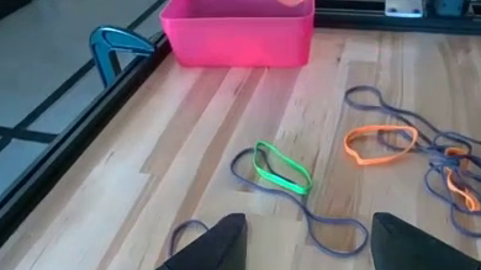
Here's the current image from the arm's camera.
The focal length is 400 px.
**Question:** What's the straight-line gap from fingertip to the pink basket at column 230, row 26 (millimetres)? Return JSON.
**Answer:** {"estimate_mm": 398}

